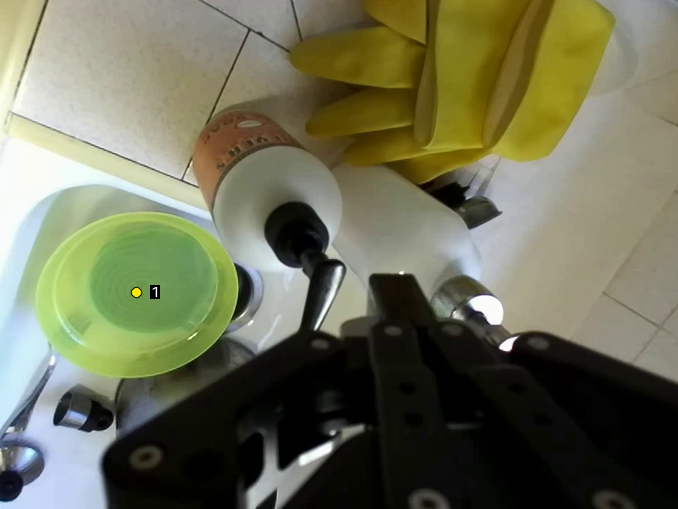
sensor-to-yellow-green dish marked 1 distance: 52 cm
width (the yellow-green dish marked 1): 19 cm
